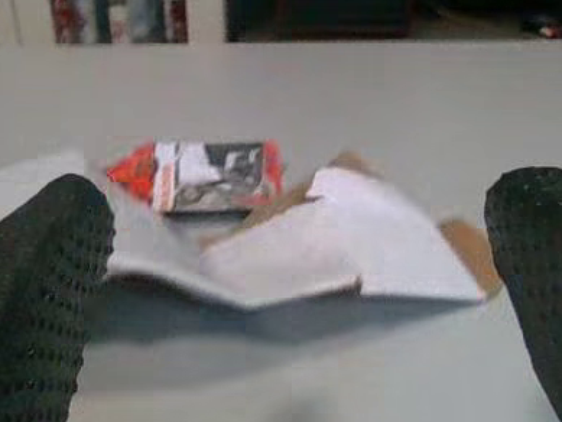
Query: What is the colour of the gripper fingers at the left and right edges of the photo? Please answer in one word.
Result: Black
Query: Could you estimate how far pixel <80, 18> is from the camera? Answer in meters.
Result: Roughly 1.014 metres
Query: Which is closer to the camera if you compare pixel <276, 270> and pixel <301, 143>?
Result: Pixel <276, 270>
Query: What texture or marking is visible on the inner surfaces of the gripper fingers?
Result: The surfaces are covered with a pattern of small dots or dimples.
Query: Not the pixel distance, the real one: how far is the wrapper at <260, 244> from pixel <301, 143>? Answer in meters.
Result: Roughly 0.143 metres
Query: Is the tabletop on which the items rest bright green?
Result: No, it is pale grey.
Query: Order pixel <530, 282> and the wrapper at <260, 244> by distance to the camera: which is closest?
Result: Pixel <530, 282>
